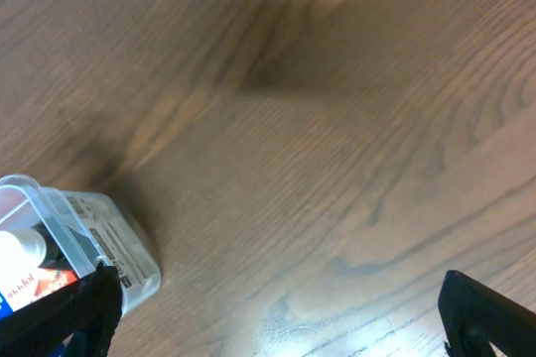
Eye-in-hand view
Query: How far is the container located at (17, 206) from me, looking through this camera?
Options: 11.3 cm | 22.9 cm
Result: 22.9 cm
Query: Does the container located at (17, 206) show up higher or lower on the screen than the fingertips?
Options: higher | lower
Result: higher
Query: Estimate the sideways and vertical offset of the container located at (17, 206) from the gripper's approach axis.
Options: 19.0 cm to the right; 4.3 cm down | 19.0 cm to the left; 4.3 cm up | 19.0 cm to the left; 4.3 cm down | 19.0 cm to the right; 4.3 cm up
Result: 19.0 cm to the left; 4.3 cm down
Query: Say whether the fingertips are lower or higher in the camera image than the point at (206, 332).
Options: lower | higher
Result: higher
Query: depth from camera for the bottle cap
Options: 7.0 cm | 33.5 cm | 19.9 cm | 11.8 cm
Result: 19.9 cm
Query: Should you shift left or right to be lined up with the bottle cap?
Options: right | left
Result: left
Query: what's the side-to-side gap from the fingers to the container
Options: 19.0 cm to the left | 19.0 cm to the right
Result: 19.0 cm to the left
